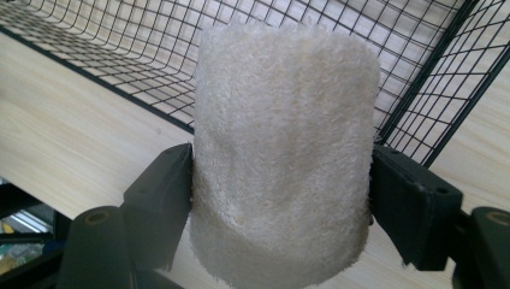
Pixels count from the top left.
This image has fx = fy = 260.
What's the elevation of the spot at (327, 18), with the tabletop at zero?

roughly 0.000 m

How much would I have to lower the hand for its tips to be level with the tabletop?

roughly 0.109 m

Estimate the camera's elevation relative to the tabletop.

roughly 0.216 m

